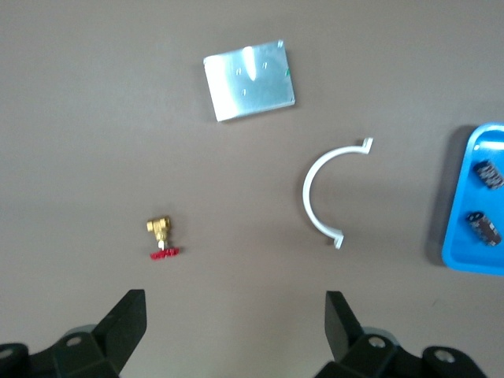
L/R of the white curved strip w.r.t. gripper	right
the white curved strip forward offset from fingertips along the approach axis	14.8 inches
